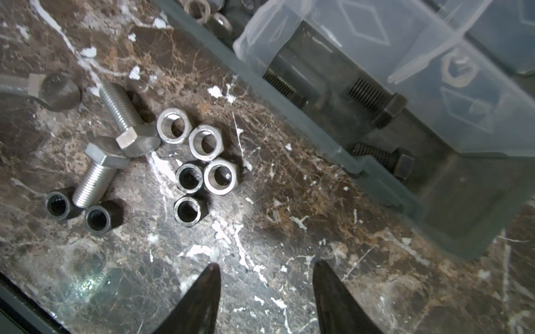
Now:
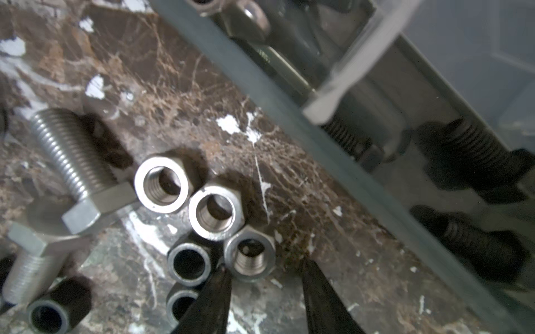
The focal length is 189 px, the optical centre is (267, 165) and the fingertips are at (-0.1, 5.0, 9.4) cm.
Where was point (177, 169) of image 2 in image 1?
[182, 115]
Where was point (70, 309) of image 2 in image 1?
[112, 213]
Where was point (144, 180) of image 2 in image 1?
[162, 122]
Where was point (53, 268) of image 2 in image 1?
[103, 184]
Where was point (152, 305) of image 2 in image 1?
[163, 219]
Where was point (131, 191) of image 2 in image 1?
[154, 130]
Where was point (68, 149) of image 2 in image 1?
[118, 104]
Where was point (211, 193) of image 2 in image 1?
[203, 130]
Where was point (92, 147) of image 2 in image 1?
[132, 105]
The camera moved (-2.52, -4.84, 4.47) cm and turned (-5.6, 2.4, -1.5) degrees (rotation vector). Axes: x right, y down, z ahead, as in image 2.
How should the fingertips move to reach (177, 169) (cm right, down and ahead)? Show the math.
Match in image 1: (182, 115)
Lens distortion: small
Corrected for the turn = (182, 115) rotated by (5.6, -2.4, 1.5) degrees = (171, 91)
Parallax in y = 91 - 169 = -78 px
Pixels from centre = 91 - 165 = -74 px
Depth = (focal length × move down - pixels from centre × move ahead) / parallax = (189 × (-4.84) - (-74) × 4.47) / (-78) = (-914.76 - (-330.78)) / (-78) = -583.98 / (-78) = 7.5 cm
Right of the camera = (x - centre x) × depth / focal length = (177 - 267) × 7.5 / 189 = -3.6 cm
Down from the camera = (y - centre y) × depth / focal length = (169 - 165) × 7.5 / 189 = 0.2 cm
Offset = (right, down, depth) - fingertips = (-3.6, 0.2, 7.5) - (-0.1, 5.0, 9.4) = (-3.5, -4.8, -1.9) cm
Between the fingers? no
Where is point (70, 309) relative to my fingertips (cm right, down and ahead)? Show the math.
Match in image 1: (112, 213)
Lens distortion: small
Corrected for the turn = (112, 213) rotated by (5.6, -2.4, 1.5) degrees = (100, 191)
Parallax in y = 191 - 309 = -118 px
Pixels from centre = 191 - 165 = 26 px
Depth = (focal length × move down - pixels from centre × move ahead) / parallax = (189 × (-4.84) - 26 × 4.47) / (-118) = (-914.76 - 116.22) / (-118) = -1030.98 / (-118) = 8.7 cm
Right of the camera ≈ -9.2 cm
Down from the camera ≈ 6.3 cm
Offset = (right, down, depth) - fingertips = (-9.2, 6.3, 8.7) - (-0.1, 5.0, 9.4) = (-9.1, 1.3, -0.7) cm
Between the fingers? no
